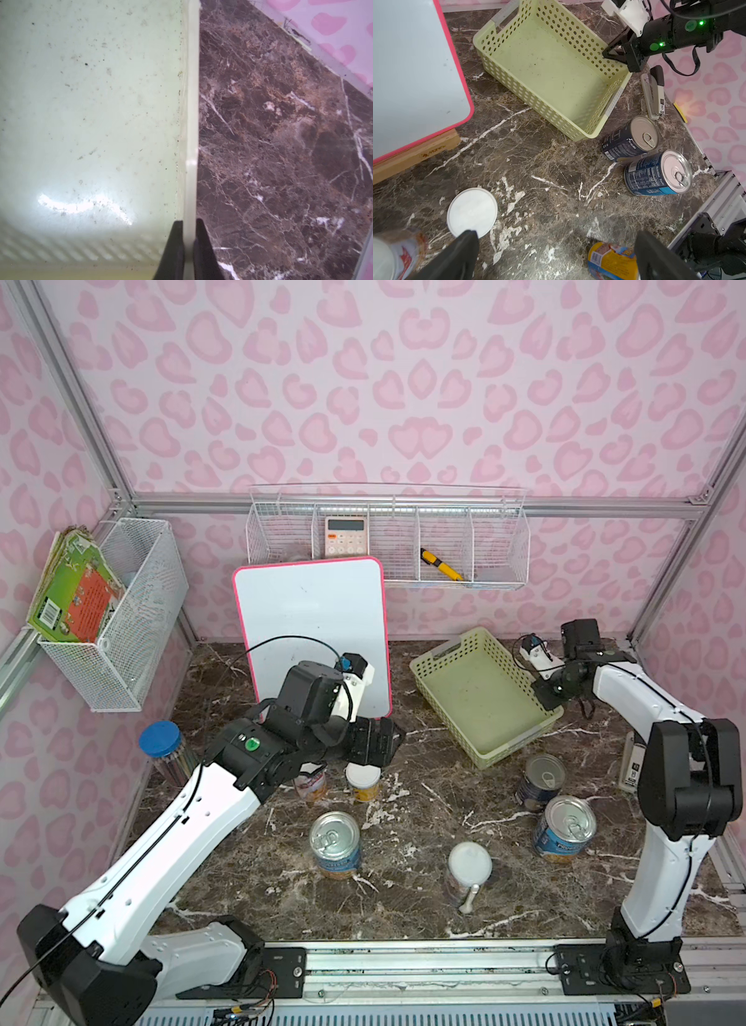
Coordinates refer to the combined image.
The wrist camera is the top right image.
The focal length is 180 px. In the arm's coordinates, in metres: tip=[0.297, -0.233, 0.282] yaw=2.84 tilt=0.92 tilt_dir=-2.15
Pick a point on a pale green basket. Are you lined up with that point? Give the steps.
Pale green basket: at (550, 62)
Where the gripper would land if it went straight down: (507, 226)
Offset right in the picture ≈ 0.069 m
Offset up in the picture ≈ 0.364 m
Picture right, in the arm's axes = (cos(yaw), sin(yaw)) = (cos(2.84), sin(2.84)) = (-0.955, 0.297)
Picture up, in the arm's axes = (-sin(yaw), cos(yaw)) = (-0.297, -0.955)
Move = offset right * picture right + offset up * picture up = 0.069 * (-0.955, 0.297) + 0.364 * (-0.297, -0.955) = (-0.174, -0.327) m
Goal = tip + move = (0.297, -0.233) + (-0.174, -0.327) = (0.123, -0.560) m
Length of the move = sqrt((-0.174)^2 + (-0.327)^2) = 0.370 m
Lined up (within 0.02 m)? 0.370 >= 0.02, so no
